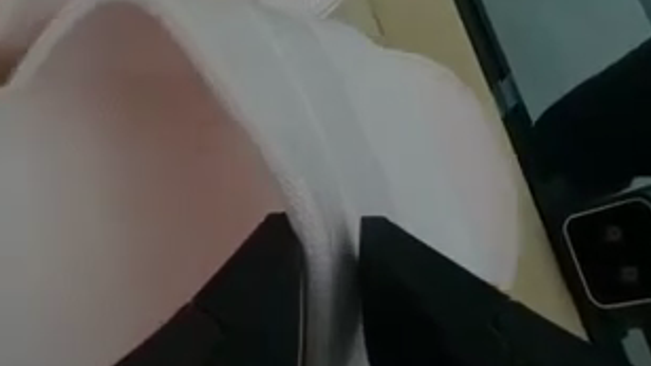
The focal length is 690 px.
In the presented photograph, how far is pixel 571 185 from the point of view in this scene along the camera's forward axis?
34.3 cm

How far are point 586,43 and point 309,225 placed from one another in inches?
79.64

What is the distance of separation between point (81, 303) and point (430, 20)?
245 mm

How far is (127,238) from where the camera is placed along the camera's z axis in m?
0.146

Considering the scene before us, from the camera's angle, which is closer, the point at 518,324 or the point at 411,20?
the point at 518,324

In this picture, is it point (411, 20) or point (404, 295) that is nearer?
point (404, 295)

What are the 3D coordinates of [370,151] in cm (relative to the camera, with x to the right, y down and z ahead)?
(0.8, -0.6, 12.4)

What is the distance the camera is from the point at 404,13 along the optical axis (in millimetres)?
330

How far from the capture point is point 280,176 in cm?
9.7

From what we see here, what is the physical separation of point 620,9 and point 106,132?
2.219 metres

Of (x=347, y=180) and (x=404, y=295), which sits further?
(x=347, y=180)

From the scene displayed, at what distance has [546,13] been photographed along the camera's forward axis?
1885 mm

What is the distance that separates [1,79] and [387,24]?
0.211 metres

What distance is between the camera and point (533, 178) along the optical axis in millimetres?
341

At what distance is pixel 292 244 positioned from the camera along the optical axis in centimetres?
9.4

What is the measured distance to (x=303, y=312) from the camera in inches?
3.71

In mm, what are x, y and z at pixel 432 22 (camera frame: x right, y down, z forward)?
(52, -80, 339)

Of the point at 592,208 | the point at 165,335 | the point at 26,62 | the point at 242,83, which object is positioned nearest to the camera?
the point at 165,335

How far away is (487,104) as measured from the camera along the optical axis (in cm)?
34.1

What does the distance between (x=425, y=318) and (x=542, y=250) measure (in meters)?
0.270

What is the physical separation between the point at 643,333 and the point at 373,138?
246 millimetres

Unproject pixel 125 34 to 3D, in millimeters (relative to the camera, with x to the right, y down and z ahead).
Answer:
(-40, -29, 132)

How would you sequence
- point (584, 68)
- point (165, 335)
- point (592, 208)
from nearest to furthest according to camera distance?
point (165, 335) → point (592, 208) → point (584, 68)
